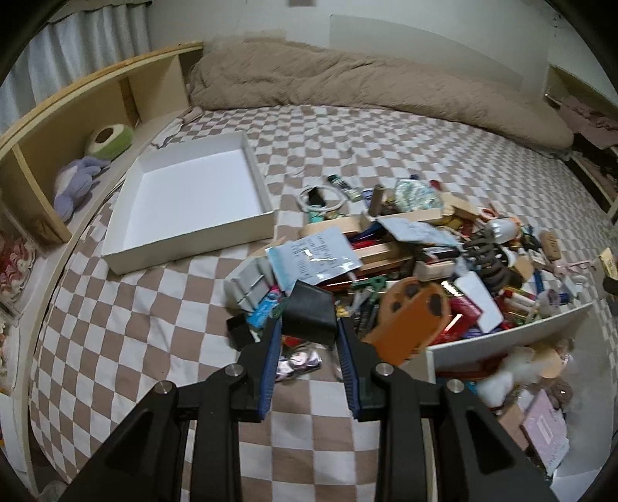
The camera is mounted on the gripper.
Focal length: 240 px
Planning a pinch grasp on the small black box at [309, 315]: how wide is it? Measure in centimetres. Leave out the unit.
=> 2.9
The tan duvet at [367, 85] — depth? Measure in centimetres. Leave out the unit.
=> 67.9
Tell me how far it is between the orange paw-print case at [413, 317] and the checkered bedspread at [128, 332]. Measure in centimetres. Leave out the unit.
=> 34.7
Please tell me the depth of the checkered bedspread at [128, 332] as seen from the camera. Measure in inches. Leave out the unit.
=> 9.2
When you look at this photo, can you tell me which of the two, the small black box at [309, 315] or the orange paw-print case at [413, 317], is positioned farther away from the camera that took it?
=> orange paw-print case
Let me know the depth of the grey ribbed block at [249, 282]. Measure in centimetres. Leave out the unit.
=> 26.5
